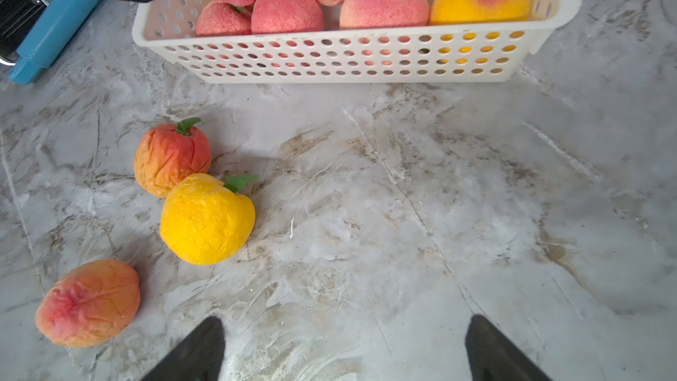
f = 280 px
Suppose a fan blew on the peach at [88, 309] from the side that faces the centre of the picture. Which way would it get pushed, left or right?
Left.
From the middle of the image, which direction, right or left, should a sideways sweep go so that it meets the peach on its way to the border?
Left.
